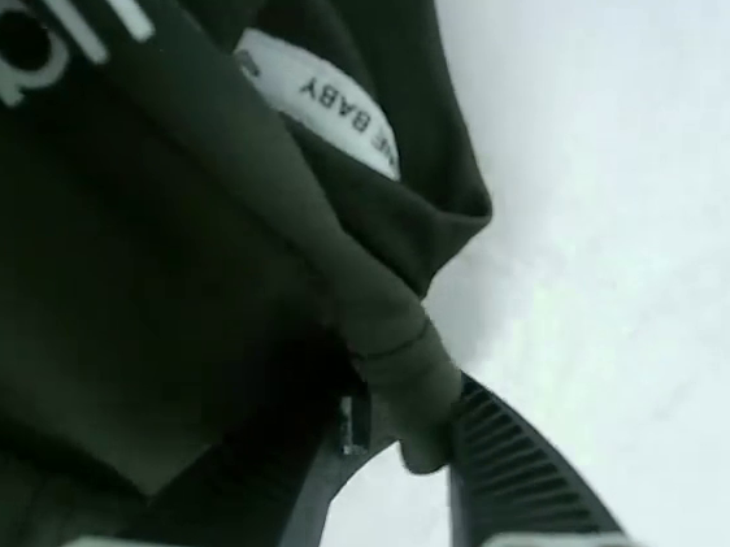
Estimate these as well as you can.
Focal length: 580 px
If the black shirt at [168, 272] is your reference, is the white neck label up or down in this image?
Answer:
Up
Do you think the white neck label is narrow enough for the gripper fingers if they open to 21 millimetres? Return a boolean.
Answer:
True
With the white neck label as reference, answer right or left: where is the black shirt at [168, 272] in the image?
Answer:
Left
